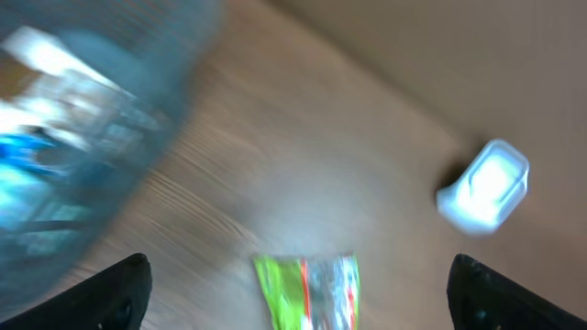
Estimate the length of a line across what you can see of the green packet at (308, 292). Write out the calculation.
Physical size ≈ 15.8 cm
Opposite edges: (264, 293), (359, 292)
Apparent size = √((359 − 264)² + (293 − 292)²) = 95 px
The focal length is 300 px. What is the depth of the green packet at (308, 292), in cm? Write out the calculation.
Distance = focal length × physical size ÷ apparent size = 300 × 15.8 ÷ 95 = 49.9 cm
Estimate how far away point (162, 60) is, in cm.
48.4
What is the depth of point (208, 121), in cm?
50.1
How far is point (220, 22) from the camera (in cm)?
54.0
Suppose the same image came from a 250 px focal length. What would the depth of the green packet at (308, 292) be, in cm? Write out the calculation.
Distance = focal length × physical size ÷ apparent size = 250 × 15.8 ÷ 95 = 41.6 cm
